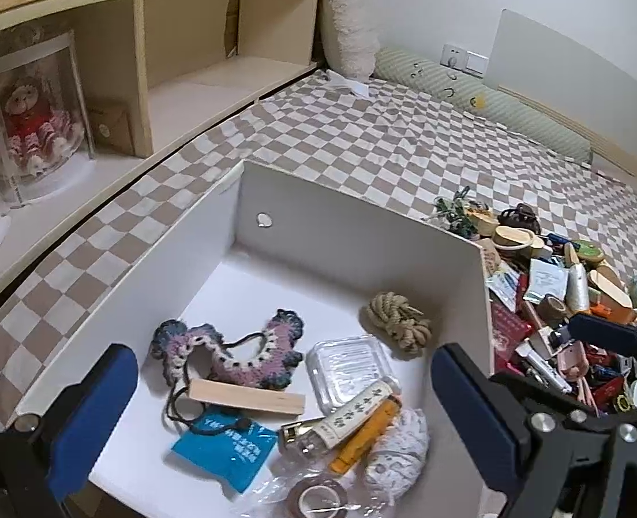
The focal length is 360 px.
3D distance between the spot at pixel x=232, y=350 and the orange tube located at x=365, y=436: 14.5 cm
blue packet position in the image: x=221, y=448
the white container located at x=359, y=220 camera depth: 35.3 cm
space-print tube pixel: not in this picture
